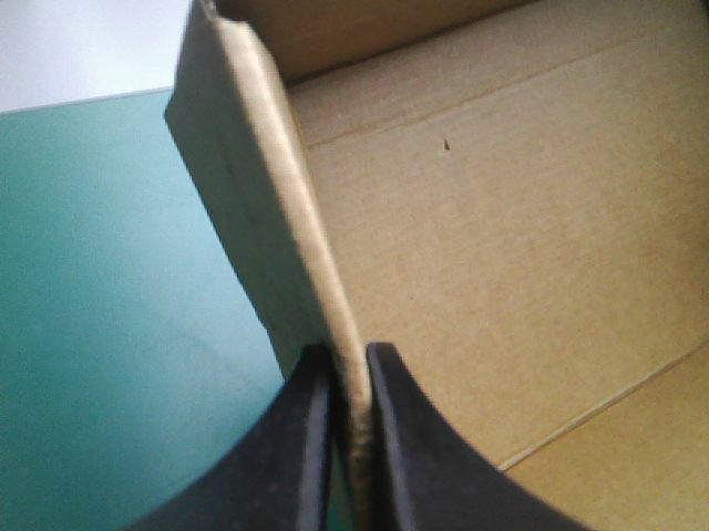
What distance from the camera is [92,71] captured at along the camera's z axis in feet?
1.639

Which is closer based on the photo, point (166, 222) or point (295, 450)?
point (295, 450)

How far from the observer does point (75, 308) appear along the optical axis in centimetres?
37.9

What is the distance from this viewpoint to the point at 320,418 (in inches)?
3.35

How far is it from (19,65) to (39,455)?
13.35 inches

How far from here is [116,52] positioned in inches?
20.32

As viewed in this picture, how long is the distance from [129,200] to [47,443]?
0.182 metres

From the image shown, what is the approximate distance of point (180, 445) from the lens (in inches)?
13.56

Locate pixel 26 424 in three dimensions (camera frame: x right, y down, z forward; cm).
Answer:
(-19.6, 11.3, 33.6)

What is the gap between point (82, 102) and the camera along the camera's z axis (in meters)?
0.478

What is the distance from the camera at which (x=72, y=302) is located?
0.380m

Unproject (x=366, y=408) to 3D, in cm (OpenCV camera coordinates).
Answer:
(0.3, 3.1, 10.0)

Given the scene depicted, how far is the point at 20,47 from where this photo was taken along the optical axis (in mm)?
497

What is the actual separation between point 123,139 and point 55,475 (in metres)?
0.264

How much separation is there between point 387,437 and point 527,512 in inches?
0.95

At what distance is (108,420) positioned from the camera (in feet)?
1.130

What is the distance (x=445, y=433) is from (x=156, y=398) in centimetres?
31.7

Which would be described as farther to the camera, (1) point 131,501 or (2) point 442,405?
(1) point 131,501

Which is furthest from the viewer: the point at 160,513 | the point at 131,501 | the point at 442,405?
the point at 131,501

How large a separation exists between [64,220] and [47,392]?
0.425 ft

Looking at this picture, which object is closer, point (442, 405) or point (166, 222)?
point (442, 405)

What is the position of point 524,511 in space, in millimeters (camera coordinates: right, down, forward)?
(19, 30, 61)

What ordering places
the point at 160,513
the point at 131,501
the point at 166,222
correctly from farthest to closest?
the point at 166,222, the point at 131,501, the point at 160,513
